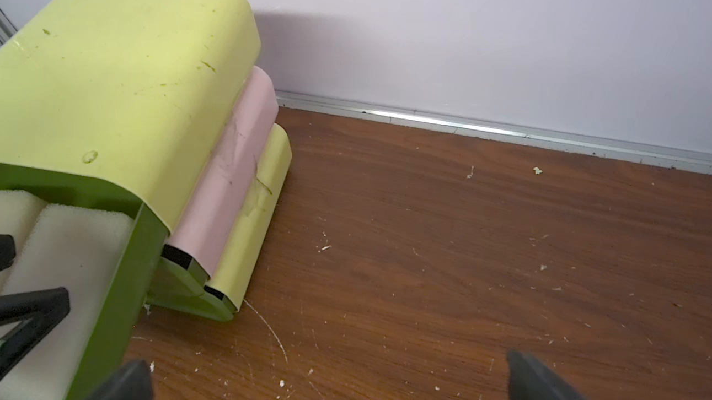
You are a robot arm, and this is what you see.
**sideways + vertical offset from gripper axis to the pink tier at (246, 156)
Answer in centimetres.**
left 7.1 cm; down 6.6 cm

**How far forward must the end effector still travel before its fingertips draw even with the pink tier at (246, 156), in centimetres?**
26.7 cm

